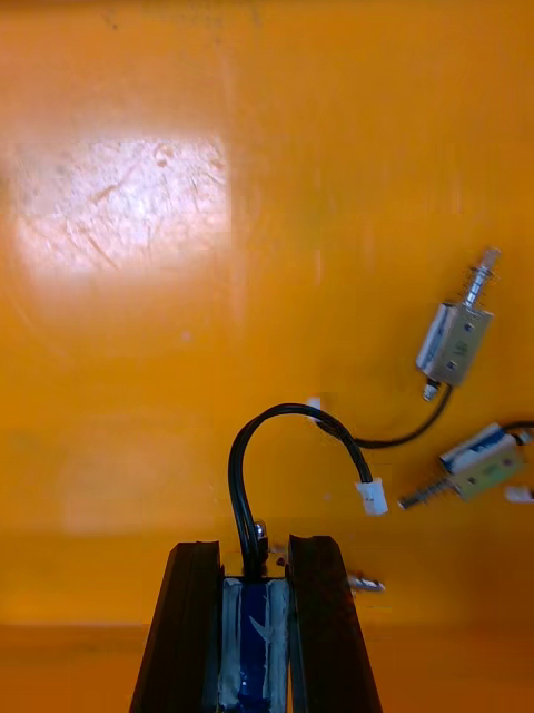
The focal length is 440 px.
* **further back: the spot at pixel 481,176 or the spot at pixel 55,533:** spot at pixel 55,533
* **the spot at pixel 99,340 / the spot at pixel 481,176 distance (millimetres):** 164
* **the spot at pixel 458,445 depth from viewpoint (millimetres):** 186
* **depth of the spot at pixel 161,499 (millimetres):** 197
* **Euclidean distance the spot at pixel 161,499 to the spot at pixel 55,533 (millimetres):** 55
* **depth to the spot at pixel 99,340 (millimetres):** 182
